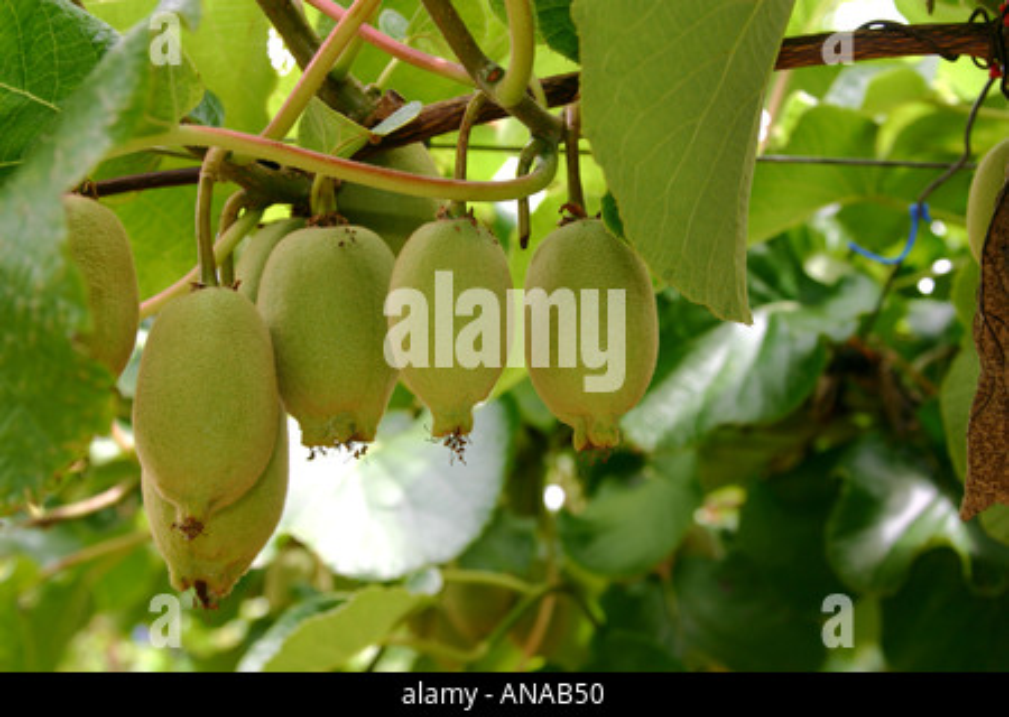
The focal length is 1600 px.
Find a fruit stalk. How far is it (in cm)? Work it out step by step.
Pixel: (355, 166)
Edges: (117, 149), (548, 184)
Apparent size = sqrt((548 - 117)**2 + (184 - 149)**2) = 432 px
Actual size ~ 10.5 cm
Distance from the camera = focal length * actual size / apparent size = 1600 * 10.5 / 432 = 38.9 cm
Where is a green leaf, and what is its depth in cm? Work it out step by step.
Pixel: (743, 368)
Edges: (626, 433), (873, 296)
Apparent size = sqrt((873 - 626)**2 + (433 - 296)**2) = 282 px
Actual size ~ 11.5 cm
Distance from the camera = focal length * actual size / apparent size = 1600 * 11.5 / 282 = 65.2 cm
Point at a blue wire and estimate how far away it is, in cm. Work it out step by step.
Pixel: (911, 238)
Edges: (871, 258), (927, 213)
Apparent size = sqrt((927 - 871)**2 + (258 - 213)**2) = 72 px
Actual size ~ 2.6 cm
Distance from the camera = focal length * actual size / apparent size = 1600 * 2.6 / 72 = 57.8 cm
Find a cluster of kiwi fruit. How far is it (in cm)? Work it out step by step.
Pixel: (332, 359)
Edges: (135, 435), (628, 247)
Apparent size = sqrt((628 - 135)**2 + (435 - 247)**2) = 528 px
Actual size ~ 13.0 cm
Distance from the camera = focal length * actual size / apparent size = 1600 * 13.0 / 528 = 39.4 cm
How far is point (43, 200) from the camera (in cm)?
33.6
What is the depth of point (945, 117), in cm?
66.0
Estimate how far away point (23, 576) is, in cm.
80.5
